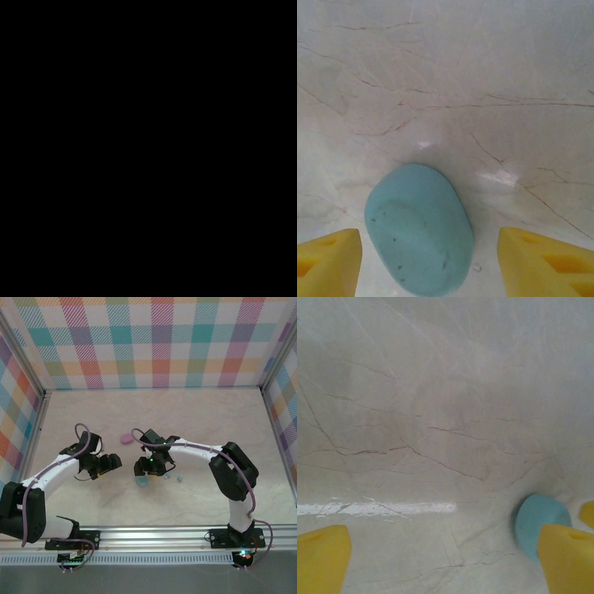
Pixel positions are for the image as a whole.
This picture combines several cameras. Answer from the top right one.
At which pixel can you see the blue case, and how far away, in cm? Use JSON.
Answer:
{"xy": [418, 229], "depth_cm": 9.4}

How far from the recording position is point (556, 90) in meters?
0.084

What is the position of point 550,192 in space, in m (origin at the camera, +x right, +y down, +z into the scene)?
(0.040, 0.017, 0.098)

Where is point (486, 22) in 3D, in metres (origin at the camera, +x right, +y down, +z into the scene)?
(0.014, -0.043, 0.084)

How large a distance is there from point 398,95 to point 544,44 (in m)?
0.060

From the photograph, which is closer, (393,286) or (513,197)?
(513,197)

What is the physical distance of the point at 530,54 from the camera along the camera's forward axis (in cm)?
8.3

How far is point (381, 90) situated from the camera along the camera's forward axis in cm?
11.0

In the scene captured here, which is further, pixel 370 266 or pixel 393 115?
pixel 370 266

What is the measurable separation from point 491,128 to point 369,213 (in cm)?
6.3

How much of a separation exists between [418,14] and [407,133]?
49mm

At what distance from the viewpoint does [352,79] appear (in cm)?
11.4

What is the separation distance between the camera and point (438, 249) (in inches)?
3.73

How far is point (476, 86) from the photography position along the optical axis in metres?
0.094

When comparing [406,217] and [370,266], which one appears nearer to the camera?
[406,217]

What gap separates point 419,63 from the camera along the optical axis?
9.9 centimetres

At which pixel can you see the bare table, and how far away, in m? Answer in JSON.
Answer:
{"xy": [478, 59], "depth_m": 0.090}

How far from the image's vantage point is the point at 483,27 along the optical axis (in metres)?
0.085

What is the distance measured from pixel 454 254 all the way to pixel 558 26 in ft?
0.288
